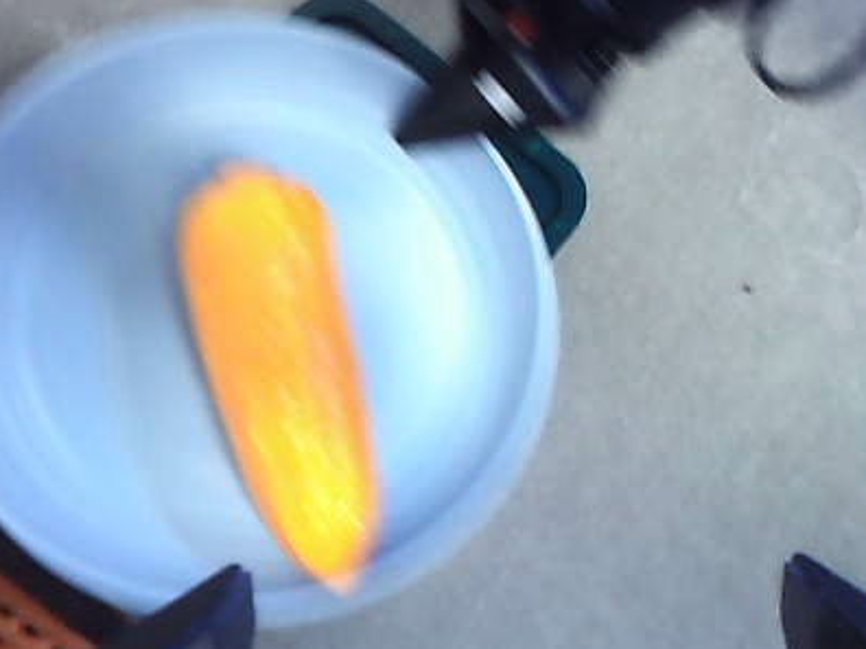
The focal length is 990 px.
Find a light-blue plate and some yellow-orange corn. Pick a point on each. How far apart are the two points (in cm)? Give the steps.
Light-blue plate: at (71, 403), depth: about 35.5 cm
Yellow-orange corn: at (270, 320), depth: about 33.3 cm
Gap in the image plane: about 8.1 cm
Depth gap = 35.5 - 33.3 = 2.2 cm
Total distance = sqrt(gap in the image plane^2 + depth gap^2) = sqrt(8.1^2 + 2.2^2) = 8.4 cm
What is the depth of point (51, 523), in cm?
33.5
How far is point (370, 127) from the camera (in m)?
0.418
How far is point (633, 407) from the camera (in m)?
0.451
